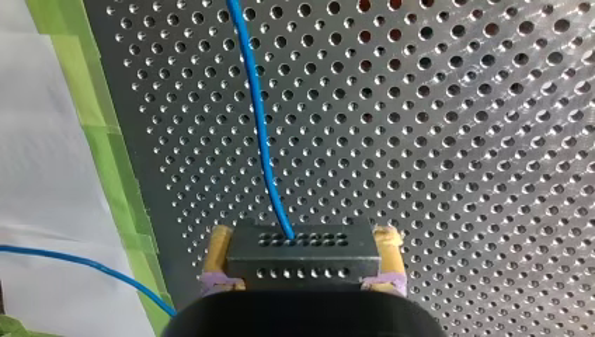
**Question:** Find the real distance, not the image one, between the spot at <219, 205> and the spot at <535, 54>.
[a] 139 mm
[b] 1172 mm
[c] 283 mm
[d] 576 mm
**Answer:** c

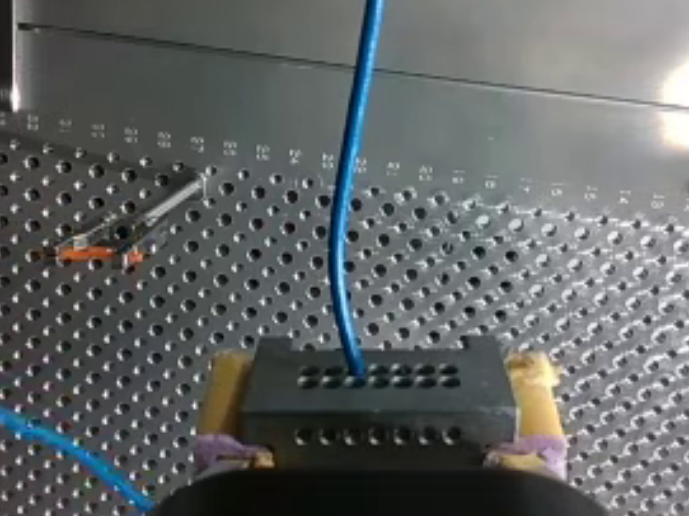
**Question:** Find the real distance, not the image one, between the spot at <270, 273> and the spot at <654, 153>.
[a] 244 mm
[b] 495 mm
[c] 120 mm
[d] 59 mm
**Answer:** a

